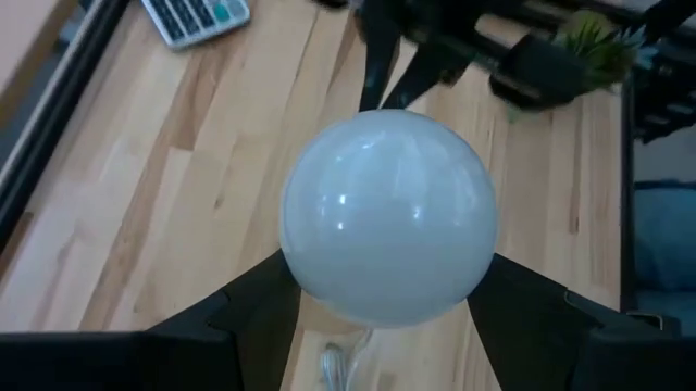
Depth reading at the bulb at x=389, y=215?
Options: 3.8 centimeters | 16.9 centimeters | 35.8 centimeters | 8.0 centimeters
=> 8.0 centimeters
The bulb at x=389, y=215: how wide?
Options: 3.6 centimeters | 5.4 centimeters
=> 5.4 centimeters
